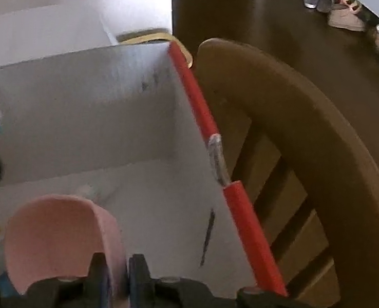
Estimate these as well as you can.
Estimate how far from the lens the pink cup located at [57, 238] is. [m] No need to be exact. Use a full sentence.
The range from the camera to the pink cup located at [57, 238] is 0.14 meters.
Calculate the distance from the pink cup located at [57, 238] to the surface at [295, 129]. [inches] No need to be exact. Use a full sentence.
The vector from the pink cup located at [57, 238] to the surface at [295, 129] has a length of 10 inches.
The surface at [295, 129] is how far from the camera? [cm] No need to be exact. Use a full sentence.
In this image, the depth of the surface at [295, 129] is roughly 33 centimeters.
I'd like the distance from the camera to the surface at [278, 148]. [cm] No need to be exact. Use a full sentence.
From the lens, the surface at [278, 148] is about 37 centimeters away.
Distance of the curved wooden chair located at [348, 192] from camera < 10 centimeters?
No.
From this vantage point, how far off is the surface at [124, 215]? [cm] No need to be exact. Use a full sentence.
The range from the camera to the surface at [124, 215] is 27 centimeters.
